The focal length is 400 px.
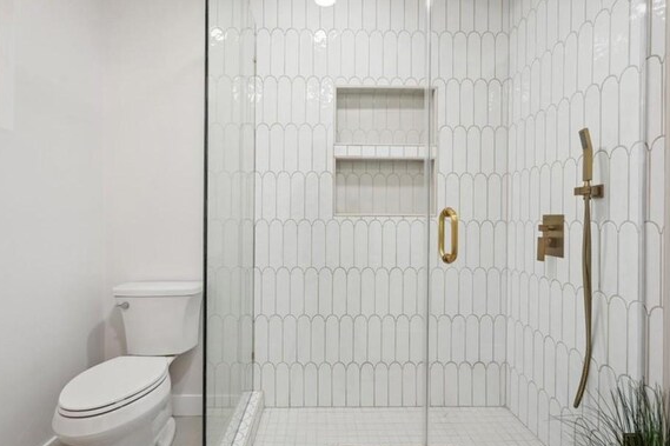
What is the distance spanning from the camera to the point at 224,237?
1.30 meters

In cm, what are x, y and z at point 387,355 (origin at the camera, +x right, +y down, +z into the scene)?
(20, 51, 154)

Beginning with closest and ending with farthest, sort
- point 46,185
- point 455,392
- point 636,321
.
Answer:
point 636,321 < point 455,392 < point 46,185

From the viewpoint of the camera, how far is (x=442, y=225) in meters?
1.45

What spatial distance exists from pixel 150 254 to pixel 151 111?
2.62 ft

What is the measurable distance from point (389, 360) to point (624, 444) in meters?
0.72

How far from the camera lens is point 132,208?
7.14 feet

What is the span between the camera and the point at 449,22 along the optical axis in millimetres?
1419

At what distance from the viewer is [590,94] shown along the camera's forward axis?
1250mm

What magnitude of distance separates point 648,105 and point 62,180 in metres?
2.33

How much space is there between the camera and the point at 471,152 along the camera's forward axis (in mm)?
1399

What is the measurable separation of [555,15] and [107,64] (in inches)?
85.1

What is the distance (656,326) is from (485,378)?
533 mm

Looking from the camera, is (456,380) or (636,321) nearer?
(636,321)

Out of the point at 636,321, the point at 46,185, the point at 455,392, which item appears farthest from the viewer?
the point at 46,185

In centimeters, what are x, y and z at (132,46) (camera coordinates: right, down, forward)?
(-113, -98, 216)

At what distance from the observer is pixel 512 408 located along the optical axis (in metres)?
1.41

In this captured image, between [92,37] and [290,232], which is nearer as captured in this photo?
[290,232]

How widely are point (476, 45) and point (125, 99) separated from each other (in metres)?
1.83

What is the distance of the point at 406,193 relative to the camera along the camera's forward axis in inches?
60.3

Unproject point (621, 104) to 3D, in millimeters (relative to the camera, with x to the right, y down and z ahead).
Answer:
(867, -362, 1222)

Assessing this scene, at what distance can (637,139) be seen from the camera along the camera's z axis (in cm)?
122
